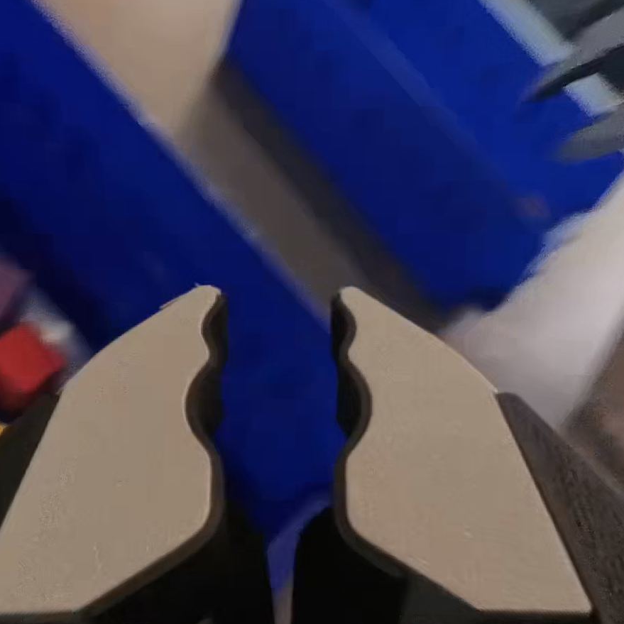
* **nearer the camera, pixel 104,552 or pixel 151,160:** pixel 104,552
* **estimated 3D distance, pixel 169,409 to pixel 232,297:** 0.15 m
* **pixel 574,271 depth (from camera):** 0.55 m
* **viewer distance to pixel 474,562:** 0.07 m
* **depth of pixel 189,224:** 0.24 m
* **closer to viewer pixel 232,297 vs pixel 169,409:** pixel 169,409
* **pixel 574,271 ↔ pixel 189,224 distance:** 0.43 m
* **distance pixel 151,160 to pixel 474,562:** 0.21 m
